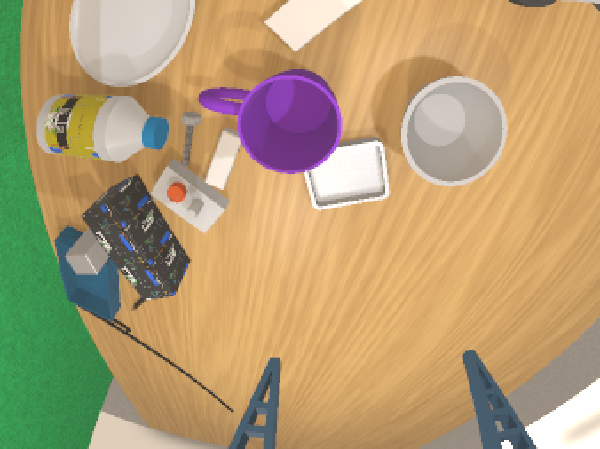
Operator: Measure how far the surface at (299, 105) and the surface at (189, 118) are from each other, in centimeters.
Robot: 10
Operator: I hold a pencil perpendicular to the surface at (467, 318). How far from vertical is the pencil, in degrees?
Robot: 0
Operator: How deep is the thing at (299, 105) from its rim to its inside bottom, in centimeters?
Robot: 8
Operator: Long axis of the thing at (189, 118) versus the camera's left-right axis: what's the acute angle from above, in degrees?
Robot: 74
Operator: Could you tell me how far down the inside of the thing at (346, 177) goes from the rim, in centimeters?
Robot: 1
